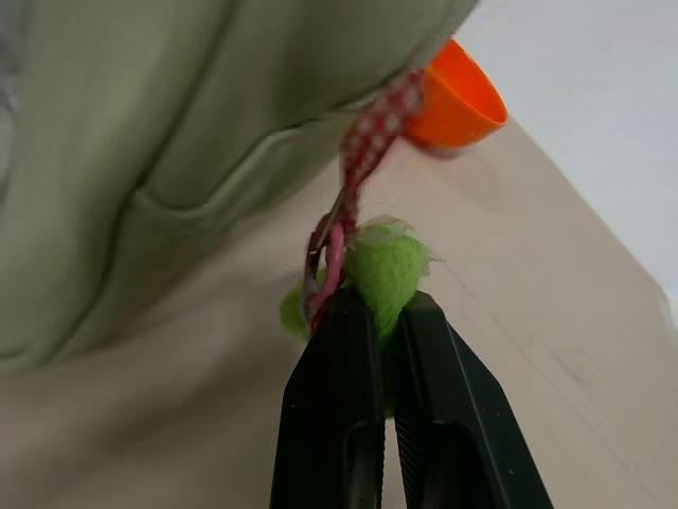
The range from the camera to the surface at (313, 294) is 9 cm.
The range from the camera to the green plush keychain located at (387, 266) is 8 cm.
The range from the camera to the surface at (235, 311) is 15 cm.
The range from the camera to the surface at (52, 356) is 10 cm.
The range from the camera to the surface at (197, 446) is 12 cm.
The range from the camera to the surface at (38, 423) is 10 cm.
